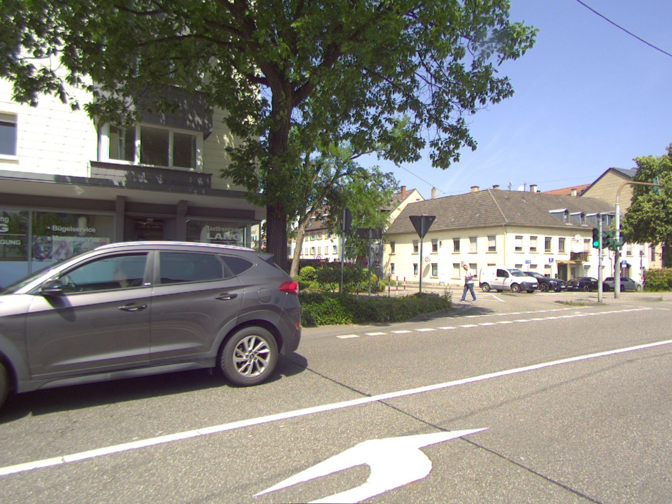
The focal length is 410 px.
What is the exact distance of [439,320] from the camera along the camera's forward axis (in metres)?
10.5

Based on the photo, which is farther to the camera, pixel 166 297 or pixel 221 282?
pixel 221 282

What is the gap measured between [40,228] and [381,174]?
2230 cm

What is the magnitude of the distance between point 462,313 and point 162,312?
955cm

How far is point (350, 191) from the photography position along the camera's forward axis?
1154 inches

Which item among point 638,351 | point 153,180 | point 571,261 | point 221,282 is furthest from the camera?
point 571,261

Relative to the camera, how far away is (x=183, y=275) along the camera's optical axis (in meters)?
4.89

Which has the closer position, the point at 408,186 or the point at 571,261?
the point at 571,261

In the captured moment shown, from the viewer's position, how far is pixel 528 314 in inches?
466

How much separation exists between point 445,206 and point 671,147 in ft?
74.4

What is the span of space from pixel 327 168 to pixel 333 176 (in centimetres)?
189

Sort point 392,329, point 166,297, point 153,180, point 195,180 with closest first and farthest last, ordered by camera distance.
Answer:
point 166,297 < point 392,329 < point 153,180 < point 195,180

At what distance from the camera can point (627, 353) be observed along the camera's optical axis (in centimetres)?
673

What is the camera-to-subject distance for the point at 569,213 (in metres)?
48.3

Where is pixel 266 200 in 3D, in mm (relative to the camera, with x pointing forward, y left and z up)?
(9534, 1621, 1152)

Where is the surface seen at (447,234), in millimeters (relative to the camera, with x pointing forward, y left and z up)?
(49506, -13221, 2040)

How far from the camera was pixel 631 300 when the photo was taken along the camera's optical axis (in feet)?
54.5

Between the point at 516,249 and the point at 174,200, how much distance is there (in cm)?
3744

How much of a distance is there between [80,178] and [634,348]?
47.0 feet

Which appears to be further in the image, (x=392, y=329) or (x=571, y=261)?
(x=571, y=261)

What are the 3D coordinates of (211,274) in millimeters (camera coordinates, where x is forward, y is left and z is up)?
(4886, 1493, -251)

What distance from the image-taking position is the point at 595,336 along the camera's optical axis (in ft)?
26.8

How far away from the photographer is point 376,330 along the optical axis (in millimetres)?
8691
